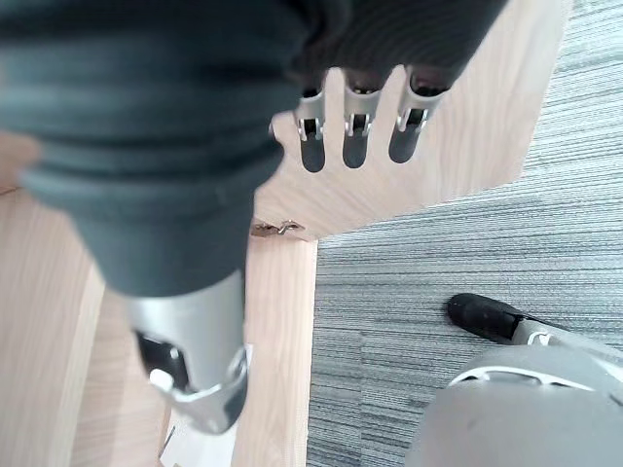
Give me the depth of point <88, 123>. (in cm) about 4.6 centimetres
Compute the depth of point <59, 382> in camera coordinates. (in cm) about 24.5 centimetres
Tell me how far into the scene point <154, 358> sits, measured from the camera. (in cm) about 7.6 centimetres
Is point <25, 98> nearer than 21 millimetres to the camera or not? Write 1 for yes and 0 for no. 0
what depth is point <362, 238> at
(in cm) about 64.7 centimetres
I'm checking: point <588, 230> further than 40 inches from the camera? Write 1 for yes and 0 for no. 0
